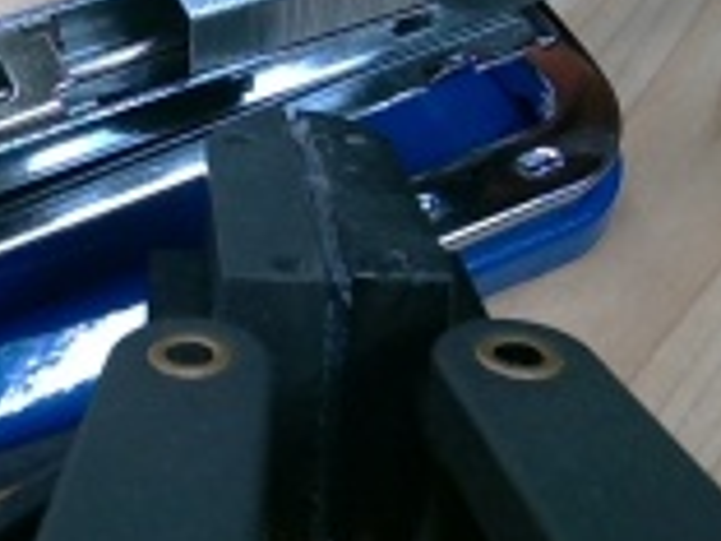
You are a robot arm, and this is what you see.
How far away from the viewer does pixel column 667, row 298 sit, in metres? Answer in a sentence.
The depth of pixel column 667, row 298 is 0.137 metres.

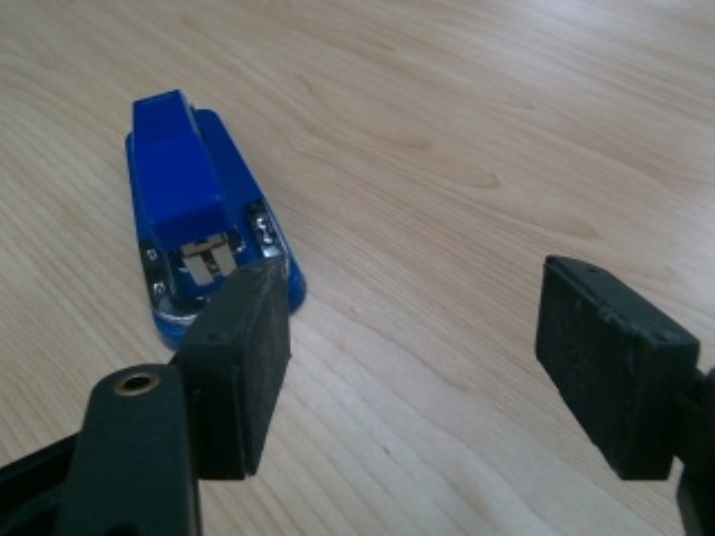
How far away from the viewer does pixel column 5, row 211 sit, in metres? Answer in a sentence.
The depth of pixel column 5, row 211 is 0.236 metres.

